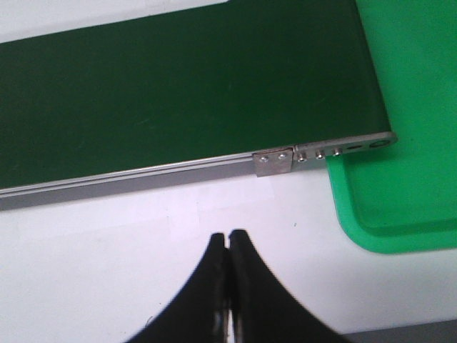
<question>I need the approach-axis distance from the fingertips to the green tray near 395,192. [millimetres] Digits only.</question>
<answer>201</answer>
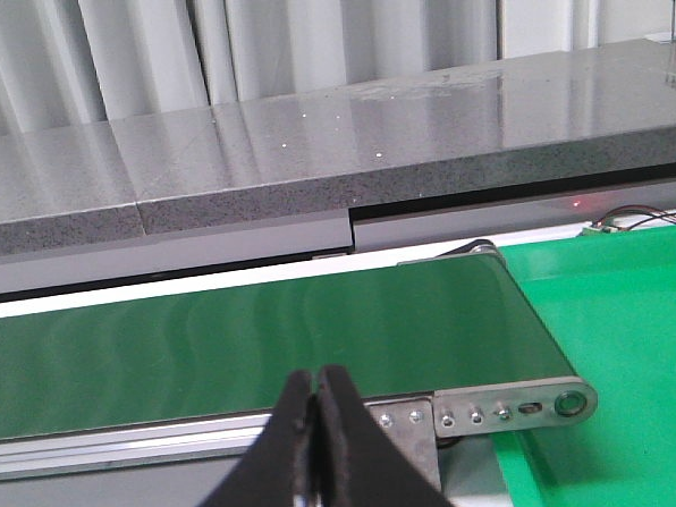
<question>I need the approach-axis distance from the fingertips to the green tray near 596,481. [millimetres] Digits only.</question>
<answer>149</answer>
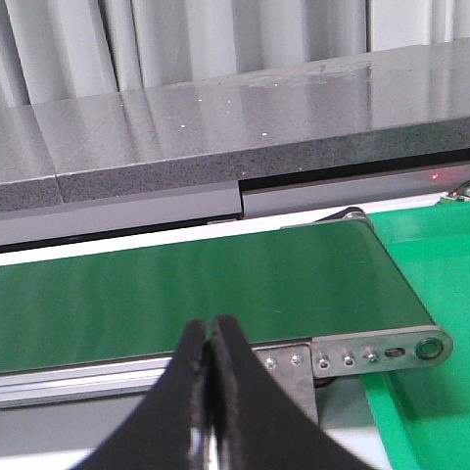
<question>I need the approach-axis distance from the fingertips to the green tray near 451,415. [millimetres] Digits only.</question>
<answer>150</answer>
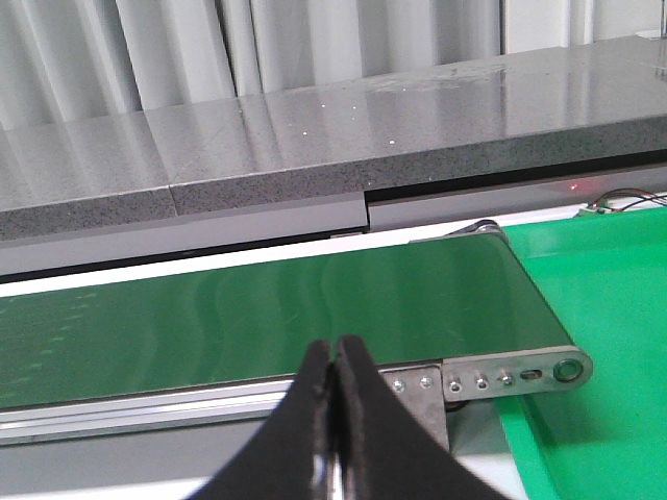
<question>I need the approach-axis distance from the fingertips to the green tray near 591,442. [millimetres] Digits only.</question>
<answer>149</answer>
